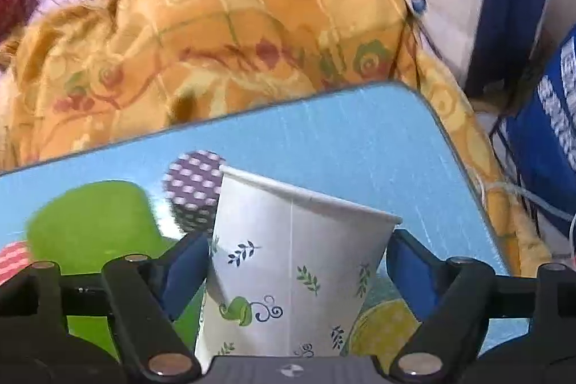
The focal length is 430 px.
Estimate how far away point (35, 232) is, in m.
0.162
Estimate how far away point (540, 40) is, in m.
0.606
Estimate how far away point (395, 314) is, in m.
0.173
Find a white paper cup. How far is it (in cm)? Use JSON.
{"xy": [298, 266], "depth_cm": 10.7}
